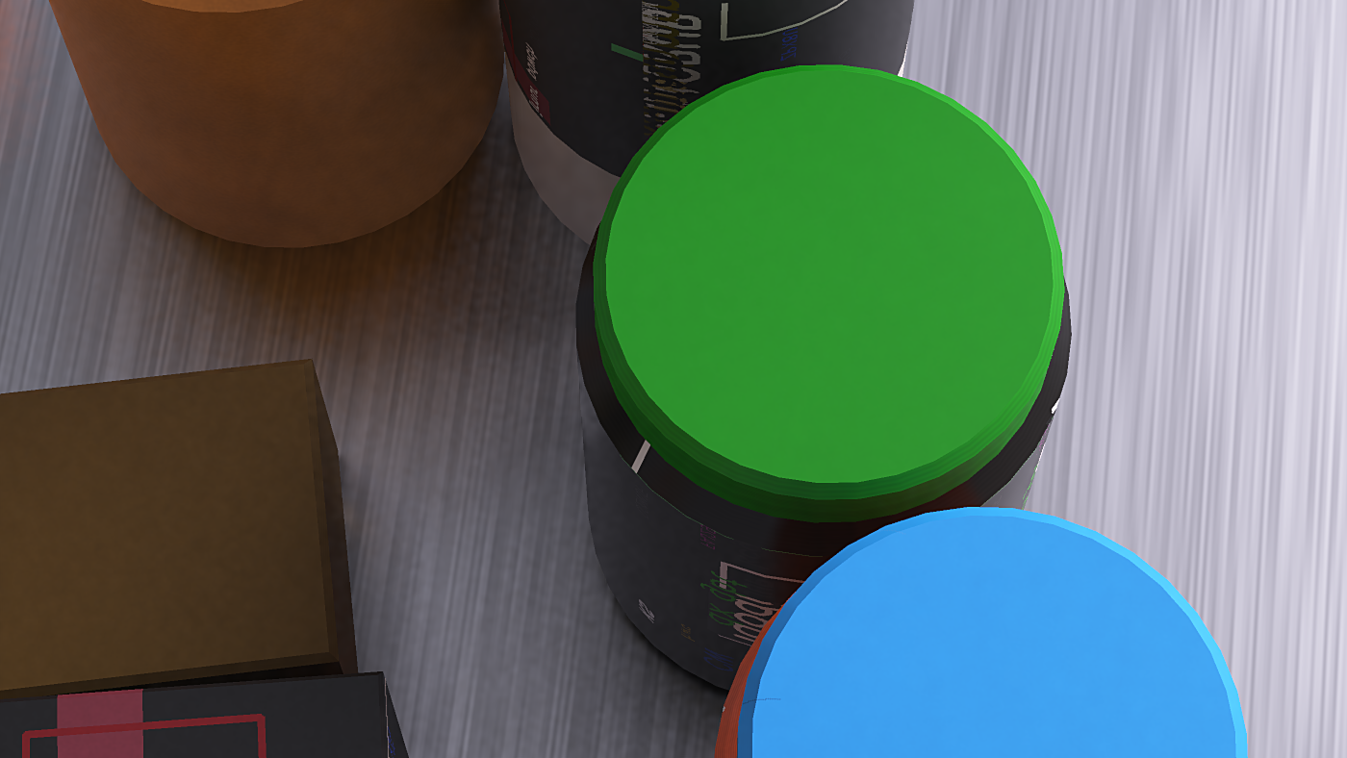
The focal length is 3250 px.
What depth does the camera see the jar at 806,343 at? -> 49.9 cm.
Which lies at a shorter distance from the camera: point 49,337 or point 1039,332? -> Point 1039,332.
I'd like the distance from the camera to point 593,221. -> 61.7 cm.
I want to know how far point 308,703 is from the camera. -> 52.3 cm.
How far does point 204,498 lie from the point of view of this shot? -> 55.7 cm.
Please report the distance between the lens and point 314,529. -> 55.5 cm.
